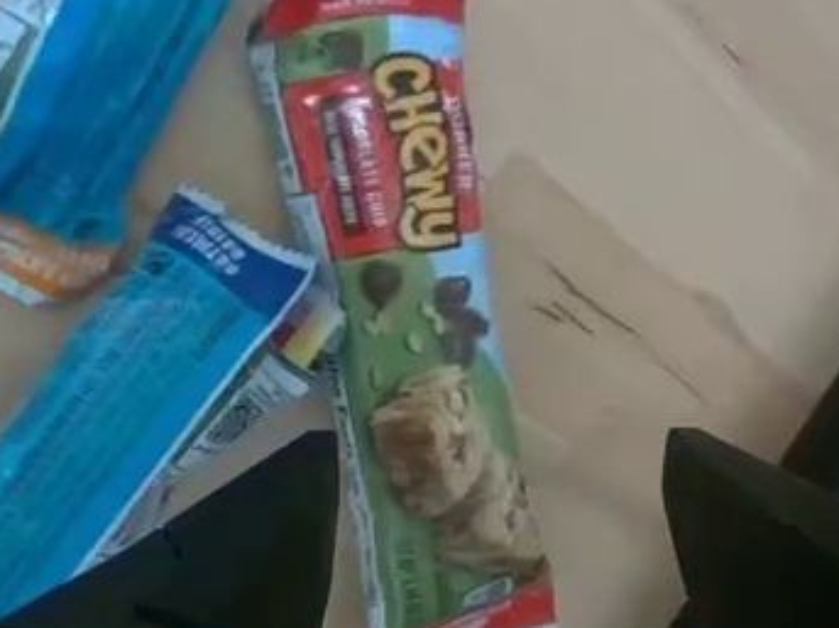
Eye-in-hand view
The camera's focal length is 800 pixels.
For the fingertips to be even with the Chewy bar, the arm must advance 0.043m.
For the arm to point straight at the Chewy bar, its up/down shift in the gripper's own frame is 0.008m up.
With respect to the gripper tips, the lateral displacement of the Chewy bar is 0.011m left.
